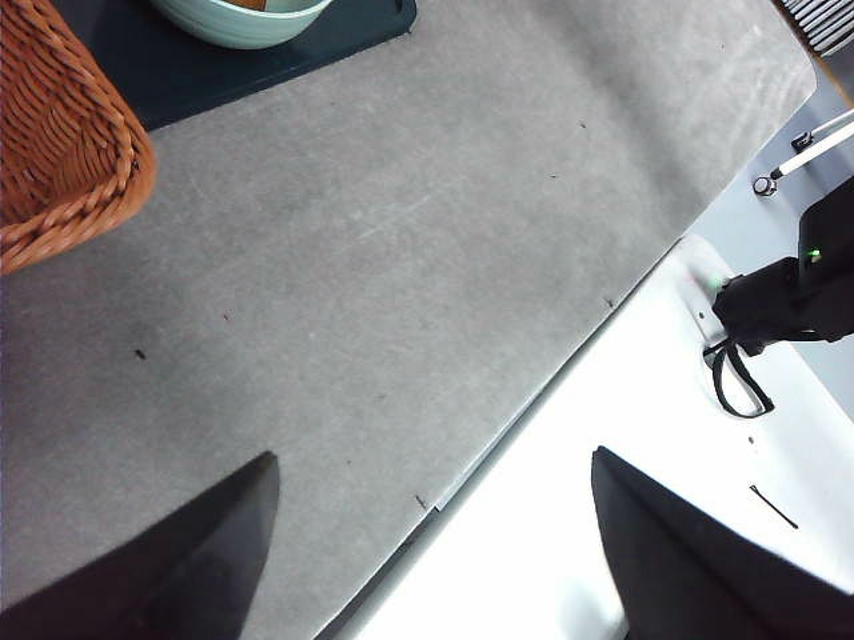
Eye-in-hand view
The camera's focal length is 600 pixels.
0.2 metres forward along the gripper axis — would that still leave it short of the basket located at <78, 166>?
no
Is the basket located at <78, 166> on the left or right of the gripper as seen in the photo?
From what I can see, left.
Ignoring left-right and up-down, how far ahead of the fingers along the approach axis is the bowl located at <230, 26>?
Close to 0.24 metres.
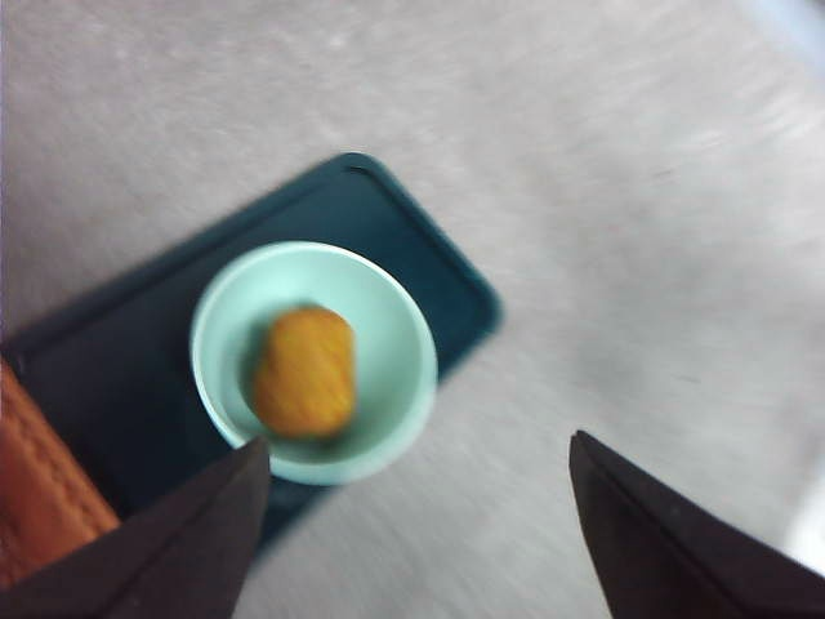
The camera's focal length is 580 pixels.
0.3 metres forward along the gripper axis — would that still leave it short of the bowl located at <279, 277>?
no
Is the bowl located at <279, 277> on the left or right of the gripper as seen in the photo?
From what I can see, left.
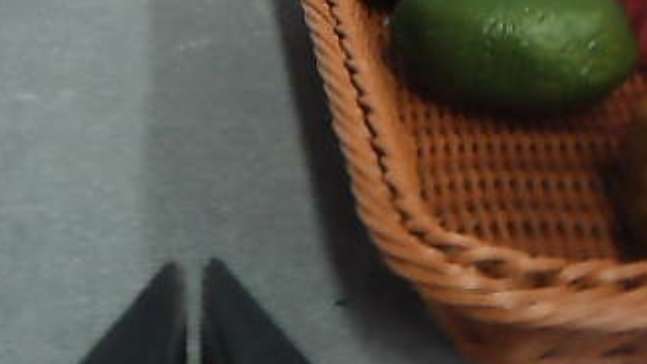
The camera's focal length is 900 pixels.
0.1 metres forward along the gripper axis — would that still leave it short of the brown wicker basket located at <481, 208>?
yes
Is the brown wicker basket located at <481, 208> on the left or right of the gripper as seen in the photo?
From what I can see, right.
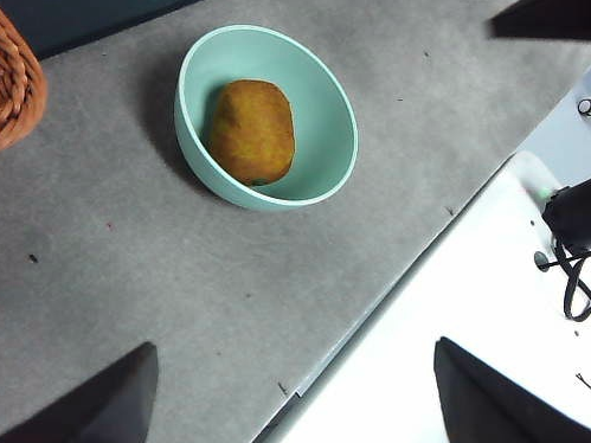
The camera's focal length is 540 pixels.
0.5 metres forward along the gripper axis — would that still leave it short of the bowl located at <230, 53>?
no
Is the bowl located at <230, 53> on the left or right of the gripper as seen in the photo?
From what I can see, left.
